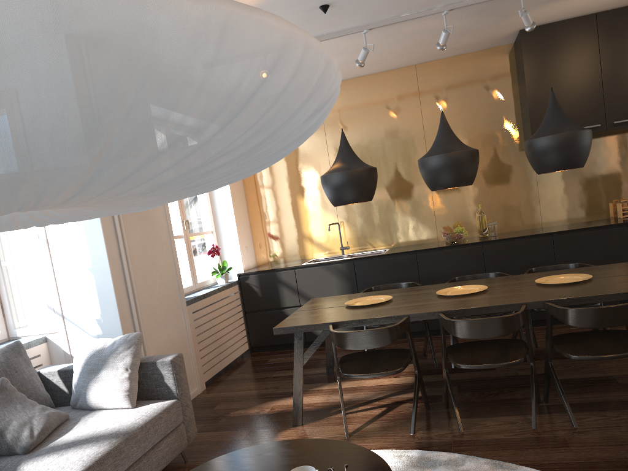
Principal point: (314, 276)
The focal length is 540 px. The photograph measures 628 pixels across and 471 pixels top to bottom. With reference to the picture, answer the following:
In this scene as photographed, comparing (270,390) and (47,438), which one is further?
(270,390)

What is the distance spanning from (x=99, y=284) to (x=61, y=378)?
68 centimetres

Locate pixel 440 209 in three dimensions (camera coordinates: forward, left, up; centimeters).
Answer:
(591, -138, 73)

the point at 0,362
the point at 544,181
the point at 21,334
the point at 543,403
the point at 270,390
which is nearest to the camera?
the point at 0,362

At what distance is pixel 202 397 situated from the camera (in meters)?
4.61

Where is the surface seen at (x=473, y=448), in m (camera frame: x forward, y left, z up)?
(2.93, -0.86, -0.93)

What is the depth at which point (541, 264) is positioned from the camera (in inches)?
200

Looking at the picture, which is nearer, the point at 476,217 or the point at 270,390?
the point at 270,390

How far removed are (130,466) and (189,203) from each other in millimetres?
52538

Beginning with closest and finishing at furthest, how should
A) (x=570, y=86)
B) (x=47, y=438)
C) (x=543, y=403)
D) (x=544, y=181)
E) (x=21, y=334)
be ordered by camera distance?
1. (x=47, y=438)
2. (x=543, y=403)
3. (x=21, y=334)
4. (x=570, y=86)
5. (x=544, y=181)

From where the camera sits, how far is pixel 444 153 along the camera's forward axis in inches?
139

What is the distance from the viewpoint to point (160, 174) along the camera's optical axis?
2.98 feet

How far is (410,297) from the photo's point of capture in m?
3.96

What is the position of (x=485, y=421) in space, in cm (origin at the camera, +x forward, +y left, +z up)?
(326, -103, -87)

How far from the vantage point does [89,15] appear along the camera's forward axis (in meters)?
0.55

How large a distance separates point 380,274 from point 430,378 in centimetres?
151

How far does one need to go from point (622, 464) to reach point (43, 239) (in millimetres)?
3759

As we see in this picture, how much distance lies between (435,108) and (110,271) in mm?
3808

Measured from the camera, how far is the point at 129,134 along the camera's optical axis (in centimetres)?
71

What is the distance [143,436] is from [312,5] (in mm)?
2974

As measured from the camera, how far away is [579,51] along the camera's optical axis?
16.3 feet

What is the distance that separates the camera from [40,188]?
780 mm

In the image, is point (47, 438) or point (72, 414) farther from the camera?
point (72, 414)
